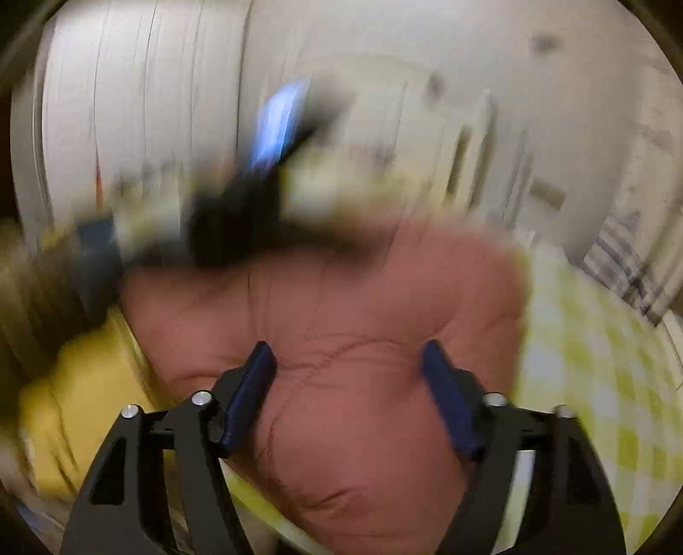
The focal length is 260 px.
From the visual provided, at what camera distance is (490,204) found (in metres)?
1.056

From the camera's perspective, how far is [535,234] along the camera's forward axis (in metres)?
0.967

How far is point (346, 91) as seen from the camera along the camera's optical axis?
46.97 inches

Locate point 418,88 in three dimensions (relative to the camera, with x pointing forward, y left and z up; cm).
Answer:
(96.2, -35.9, 92.9)

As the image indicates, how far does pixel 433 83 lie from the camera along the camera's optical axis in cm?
93.8

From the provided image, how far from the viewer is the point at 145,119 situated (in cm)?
121.6

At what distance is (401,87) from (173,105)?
64.66 inches

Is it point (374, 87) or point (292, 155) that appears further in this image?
point (374, 87)

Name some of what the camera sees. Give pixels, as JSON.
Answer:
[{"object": "jacket", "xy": [341, 307]}]

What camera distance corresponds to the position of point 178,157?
5.286 feet

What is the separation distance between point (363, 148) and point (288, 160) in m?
1.299

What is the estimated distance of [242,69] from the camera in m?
1.571

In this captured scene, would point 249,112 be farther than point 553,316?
Yes

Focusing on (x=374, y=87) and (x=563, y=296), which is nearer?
(x=563, y=296)

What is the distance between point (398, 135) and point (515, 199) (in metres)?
0.647

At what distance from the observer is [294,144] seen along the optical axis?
0.603 ft

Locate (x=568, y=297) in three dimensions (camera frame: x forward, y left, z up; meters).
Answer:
(0.363, -0.428, -0.025)

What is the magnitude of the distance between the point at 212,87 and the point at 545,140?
2266 millimetres
